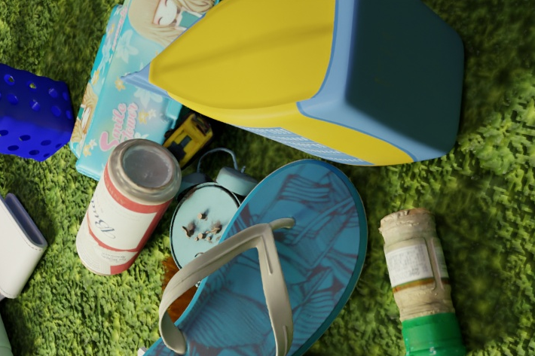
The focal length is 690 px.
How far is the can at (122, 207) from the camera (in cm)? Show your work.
Endpoints: (155, 142), (99, 274)
Physical size: about 13.7 cm
Apparent size = sqrt((155 - 99)^2 + (274 - 142)^2) = 143 px
Depth = focal length * physical size / apparent size = 690 * 13.7 / 143 = 66.1 cm
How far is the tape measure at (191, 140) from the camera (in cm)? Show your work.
Endpoints: (173, 154), (208, 120)
Physical size: about 4.6 cm
Apparent size = sqrt((208 - 173)^2 + (154 - 120)^2) = 49 px
Depth = focal length * physical size / apparent size = 690 * 4.6 / 49 = 64.8 cm
